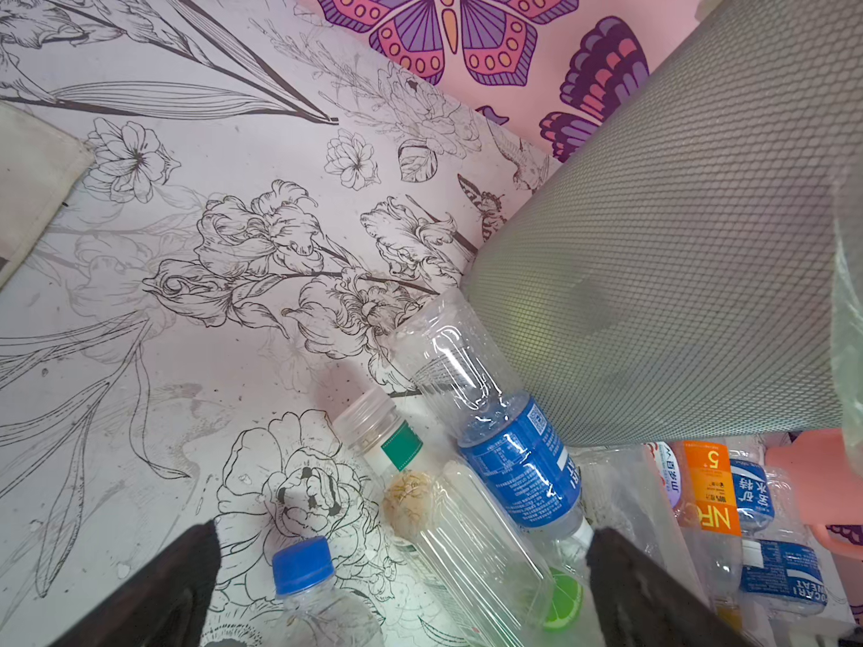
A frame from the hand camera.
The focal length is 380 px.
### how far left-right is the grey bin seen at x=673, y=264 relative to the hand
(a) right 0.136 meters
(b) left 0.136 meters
(a)

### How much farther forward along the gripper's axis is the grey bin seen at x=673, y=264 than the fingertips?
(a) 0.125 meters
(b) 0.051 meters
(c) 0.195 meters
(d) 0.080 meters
(a)

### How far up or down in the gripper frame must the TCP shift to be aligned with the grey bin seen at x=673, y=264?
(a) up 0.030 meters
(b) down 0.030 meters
(a)

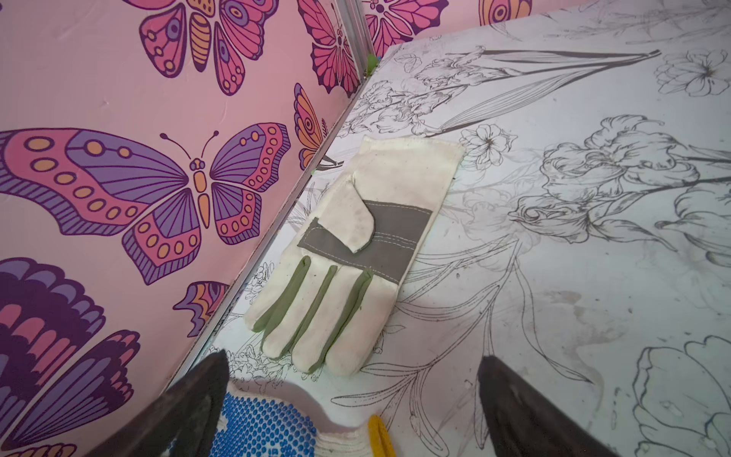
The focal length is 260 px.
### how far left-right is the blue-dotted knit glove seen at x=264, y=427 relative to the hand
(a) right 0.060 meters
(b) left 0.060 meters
(b)

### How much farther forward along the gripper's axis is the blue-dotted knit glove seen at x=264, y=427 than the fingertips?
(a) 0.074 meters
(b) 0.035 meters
(b)

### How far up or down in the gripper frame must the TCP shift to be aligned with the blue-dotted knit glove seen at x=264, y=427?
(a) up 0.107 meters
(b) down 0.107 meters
(b)

